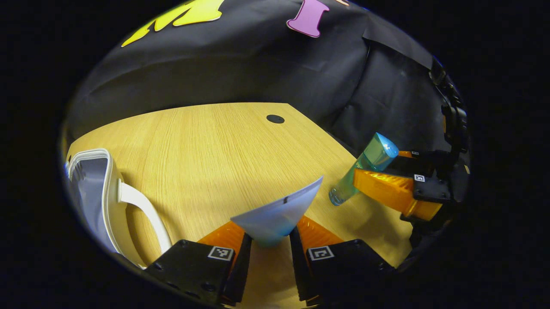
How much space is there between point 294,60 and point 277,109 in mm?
223

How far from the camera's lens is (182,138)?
241 mm

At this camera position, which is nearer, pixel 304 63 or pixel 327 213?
pixel 327 213

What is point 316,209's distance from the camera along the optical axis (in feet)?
0.665

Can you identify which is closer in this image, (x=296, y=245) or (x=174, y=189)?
(x=296, y=245)

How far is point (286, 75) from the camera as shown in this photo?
40.3 cm

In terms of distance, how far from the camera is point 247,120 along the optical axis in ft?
1.156

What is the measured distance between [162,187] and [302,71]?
0.558 meters

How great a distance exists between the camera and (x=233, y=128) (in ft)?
1.023

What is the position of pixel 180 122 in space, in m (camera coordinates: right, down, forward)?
(-0.244, -0.100, 0.282)

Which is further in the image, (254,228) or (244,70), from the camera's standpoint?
(244,70)

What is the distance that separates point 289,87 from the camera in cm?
44.8

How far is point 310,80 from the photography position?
0.451 m

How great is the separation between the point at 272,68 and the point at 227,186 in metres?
0.428

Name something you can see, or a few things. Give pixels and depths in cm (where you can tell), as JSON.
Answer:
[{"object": "wooden worktop", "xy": [215, 146], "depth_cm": 25.0}, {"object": "pale blue tube", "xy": [279, 214]}, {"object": "white suitcase", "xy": [98, 189]}]

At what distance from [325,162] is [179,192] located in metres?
0.303

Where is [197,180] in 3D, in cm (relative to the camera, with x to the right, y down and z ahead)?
(-11.9, 4.2, 18.5)

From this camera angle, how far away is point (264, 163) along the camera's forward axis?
25.1cm
